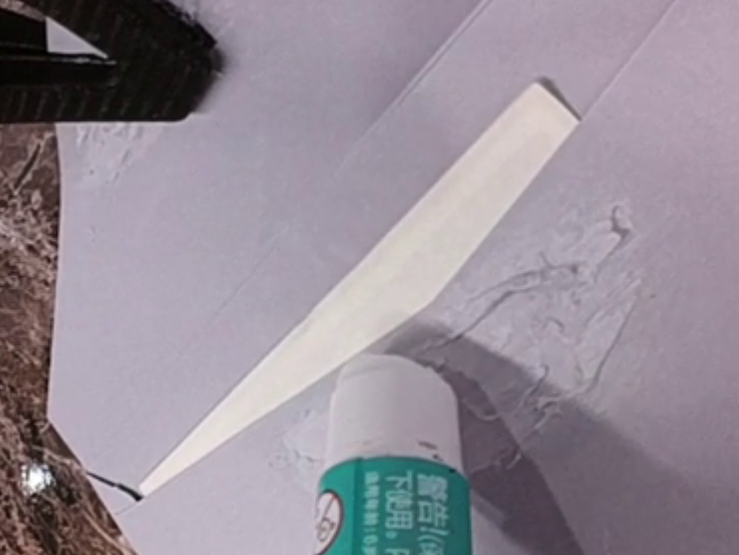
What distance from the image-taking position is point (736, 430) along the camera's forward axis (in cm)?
9.4

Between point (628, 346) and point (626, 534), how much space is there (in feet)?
0.107

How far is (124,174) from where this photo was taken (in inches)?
5.22

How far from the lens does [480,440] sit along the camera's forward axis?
113 mm

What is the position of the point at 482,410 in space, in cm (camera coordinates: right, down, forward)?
(1.9, 2.2, 11.3)

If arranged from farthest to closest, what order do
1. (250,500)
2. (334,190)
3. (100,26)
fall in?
(250,500) → (334,190) → (100,26)

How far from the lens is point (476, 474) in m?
0.115

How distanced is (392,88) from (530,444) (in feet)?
0.208

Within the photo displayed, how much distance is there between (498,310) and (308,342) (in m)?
0.037

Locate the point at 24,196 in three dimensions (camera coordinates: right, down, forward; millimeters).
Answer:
(-92, -22, 166)

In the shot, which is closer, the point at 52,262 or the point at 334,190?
the point at 334,190

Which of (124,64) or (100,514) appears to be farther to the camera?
(100,514)

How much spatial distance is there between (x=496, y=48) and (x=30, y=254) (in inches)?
5.17

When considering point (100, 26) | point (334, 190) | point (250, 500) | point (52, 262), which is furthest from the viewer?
point (52, 262)

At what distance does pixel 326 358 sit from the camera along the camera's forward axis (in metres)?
0.125

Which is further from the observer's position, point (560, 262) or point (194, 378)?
point (194, 378)

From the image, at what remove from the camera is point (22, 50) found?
0.350ft

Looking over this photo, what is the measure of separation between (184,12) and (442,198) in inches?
2.07

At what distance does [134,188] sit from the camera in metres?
0.133

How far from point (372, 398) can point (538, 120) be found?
49 mm

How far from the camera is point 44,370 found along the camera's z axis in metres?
0.171

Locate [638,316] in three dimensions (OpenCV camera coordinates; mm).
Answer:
(41, 6, 99)

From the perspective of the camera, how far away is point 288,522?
0.445 ft
